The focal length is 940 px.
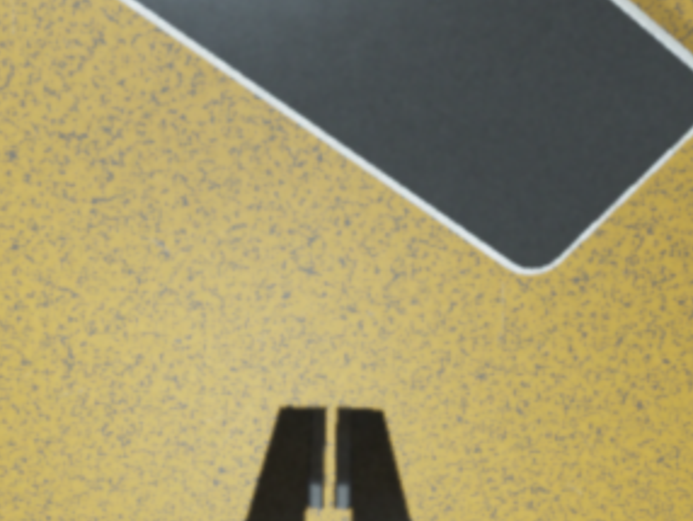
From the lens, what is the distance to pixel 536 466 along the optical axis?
30.0 cm

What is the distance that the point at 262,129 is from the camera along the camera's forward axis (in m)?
0.234

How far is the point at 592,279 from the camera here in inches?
10.38

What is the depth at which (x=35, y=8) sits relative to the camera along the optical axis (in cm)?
21.4
